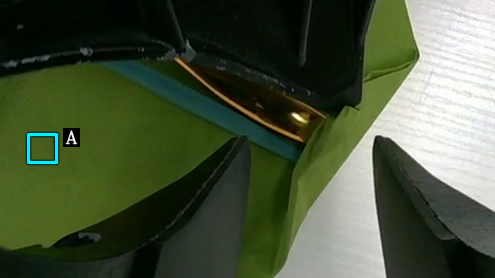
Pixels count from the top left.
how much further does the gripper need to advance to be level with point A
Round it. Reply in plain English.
Counting only the direction the gripper points, point A is ahead of the jaw tips by 1 in.
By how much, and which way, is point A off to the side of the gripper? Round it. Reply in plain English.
The off-center distance of point A from the gripper centerline is 4 in left.
